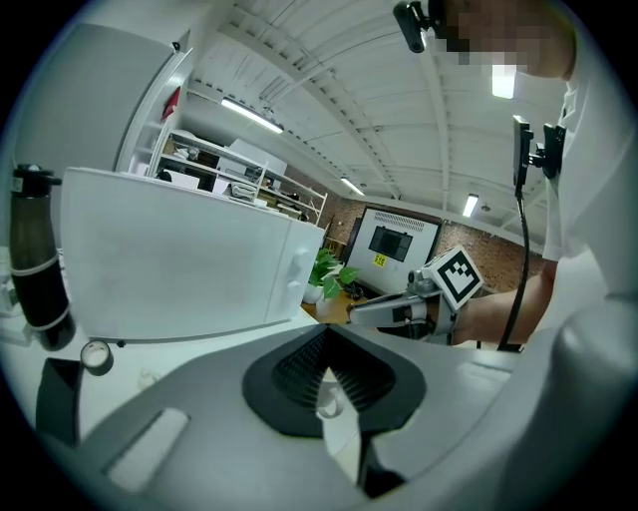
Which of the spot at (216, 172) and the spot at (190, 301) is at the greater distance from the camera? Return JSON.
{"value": "spot at (216, 172)"}
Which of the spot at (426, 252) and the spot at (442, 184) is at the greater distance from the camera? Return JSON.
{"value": "spot at (442, 184)"}
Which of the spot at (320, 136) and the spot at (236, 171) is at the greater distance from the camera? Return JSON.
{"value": "spot at (236, 171)"}
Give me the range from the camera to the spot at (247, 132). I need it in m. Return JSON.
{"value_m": 2.80}
